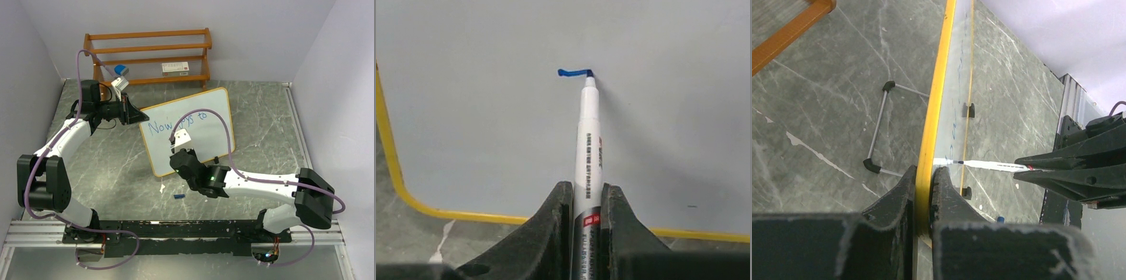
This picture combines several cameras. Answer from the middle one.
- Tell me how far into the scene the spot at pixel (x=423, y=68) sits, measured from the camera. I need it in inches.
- 7.9 inches
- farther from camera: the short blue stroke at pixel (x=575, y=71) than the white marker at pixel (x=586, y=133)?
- yep
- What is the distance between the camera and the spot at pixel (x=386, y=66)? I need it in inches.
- 7.9 inches
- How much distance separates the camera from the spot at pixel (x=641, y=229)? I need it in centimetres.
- 10.1 centimetres
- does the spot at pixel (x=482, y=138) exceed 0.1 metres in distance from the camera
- yep
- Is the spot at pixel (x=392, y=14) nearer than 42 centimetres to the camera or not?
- yep
